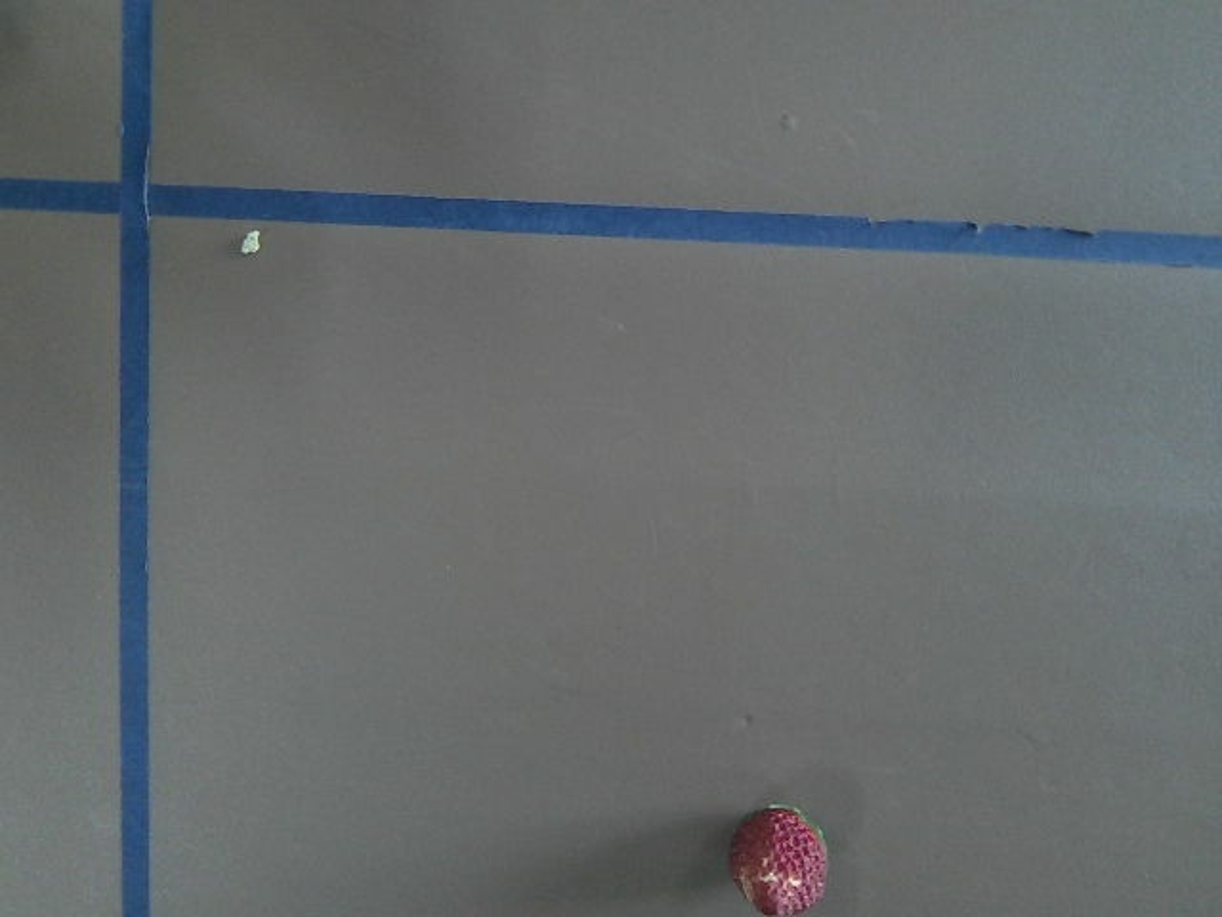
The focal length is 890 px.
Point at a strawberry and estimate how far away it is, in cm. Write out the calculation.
Position in the image: (778, 851)
Opposite edges: (730, 861), (825, 861)
Apparent size = 825 - 730 = 95 px
Actual size ≈ 2.9 cm
Distance = focal length × actual size / apparent size = 890 × 2.9 / 95 = 27.2 cm
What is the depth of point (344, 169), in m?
0.279
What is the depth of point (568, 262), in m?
0.279
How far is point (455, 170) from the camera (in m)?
0.277
